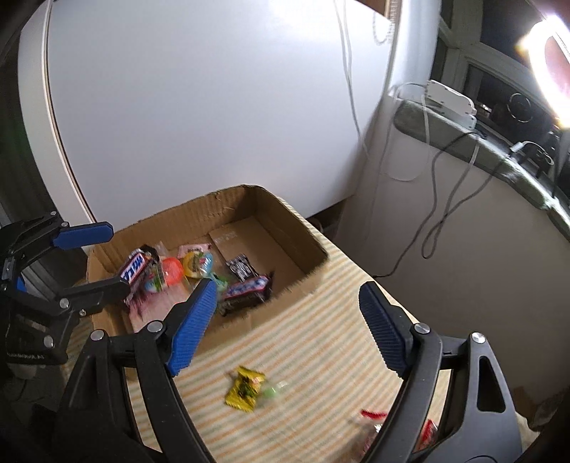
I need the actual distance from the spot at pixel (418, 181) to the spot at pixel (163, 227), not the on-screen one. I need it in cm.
54.0 centimeters.

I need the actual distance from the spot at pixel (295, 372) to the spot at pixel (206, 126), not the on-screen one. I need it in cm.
31.7 centimeters.

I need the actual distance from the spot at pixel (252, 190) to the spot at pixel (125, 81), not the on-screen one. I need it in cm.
23.3 centimeters.

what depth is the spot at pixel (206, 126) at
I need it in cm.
26.1 centimeters.

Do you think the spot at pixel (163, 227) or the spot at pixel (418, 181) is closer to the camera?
The spot at pixel (163, 227).

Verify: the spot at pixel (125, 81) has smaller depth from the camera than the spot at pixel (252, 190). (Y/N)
Y.

